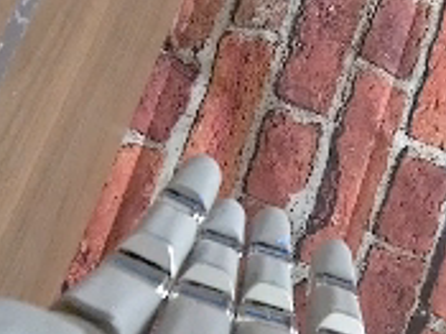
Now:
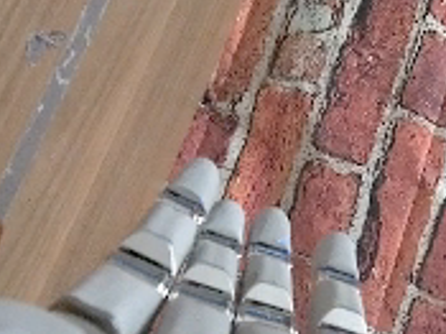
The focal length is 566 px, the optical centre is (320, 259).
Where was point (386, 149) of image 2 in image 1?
[345, 100]
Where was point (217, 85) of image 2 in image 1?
[179, 31]
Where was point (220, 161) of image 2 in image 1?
[182, 108]
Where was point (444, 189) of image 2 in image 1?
[401, 140]
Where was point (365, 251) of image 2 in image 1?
[325, 201]
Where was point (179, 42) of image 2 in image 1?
out of view
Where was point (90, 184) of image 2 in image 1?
[52, 125]
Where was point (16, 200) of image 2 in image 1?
out of view
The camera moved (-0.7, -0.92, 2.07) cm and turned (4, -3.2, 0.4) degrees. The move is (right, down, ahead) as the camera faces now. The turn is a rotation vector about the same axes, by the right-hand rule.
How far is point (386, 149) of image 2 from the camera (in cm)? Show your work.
In image 1: (345, 100)
Lens distortion: small, but non-square pixels can throw off triangulation
Estimated depth ≈ 54.7 cm
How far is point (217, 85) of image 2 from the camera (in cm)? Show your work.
In image 1: (179, 31)
Lens distortion: small, but non-square pixels can throw off triangulation
Estimated depth ≈ 58.0 cm
